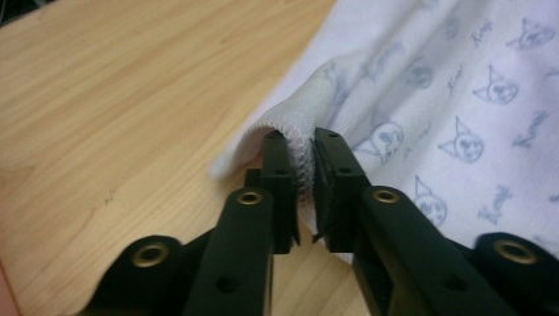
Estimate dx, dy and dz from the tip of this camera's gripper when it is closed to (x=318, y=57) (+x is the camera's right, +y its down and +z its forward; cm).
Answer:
(2.1, -8.3, 11.6)

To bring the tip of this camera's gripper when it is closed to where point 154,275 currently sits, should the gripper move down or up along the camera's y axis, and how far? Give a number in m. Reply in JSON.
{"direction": "down", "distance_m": 0.020}

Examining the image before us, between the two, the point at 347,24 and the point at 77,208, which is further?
the point at 347,24

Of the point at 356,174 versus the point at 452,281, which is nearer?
the point at 452,281

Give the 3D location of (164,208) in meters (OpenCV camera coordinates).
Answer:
(-0.074, 0.033, 0.184)

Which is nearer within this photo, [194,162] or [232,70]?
[194,162]

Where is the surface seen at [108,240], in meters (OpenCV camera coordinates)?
(-0.106, 0.051, 0.176)

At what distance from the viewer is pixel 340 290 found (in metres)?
0.155

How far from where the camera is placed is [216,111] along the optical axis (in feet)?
0.714

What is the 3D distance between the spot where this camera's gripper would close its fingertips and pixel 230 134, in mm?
107

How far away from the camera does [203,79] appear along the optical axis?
0.234m

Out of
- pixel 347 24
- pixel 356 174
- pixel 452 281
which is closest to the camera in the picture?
pixel 452 281

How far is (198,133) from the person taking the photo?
20.9 cm

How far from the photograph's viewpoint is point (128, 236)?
17.7 cm

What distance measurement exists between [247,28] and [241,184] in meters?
0.153

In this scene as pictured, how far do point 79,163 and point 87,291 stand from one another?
0.294 feet

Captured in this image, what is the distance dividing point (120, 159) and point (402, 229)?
0.199m

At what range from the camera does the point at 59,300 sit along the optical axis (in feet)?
0.530

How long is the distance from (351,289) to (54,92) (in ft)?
0.896

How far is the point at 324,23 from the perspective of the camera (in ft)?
0.815

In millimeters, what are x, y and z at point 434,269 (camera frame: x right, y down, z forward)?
(28, 20, 52)

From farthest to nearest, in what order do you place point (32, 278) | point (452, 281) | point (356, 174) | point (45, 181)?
point (45, 181), point (32, 278), point (356, 174), point (452, 281)

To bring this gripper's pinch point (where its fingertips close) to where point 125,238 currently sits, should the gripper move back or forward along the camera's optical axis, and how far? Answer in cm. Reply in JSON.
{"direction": "forward", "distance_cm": 6.5}

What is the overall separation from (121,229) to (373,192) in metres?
0.165

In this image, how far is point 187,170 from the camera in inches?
7.70

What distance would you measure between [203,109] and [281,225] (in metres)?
0.158

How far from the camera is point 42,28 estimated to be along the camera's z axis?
28.0cm
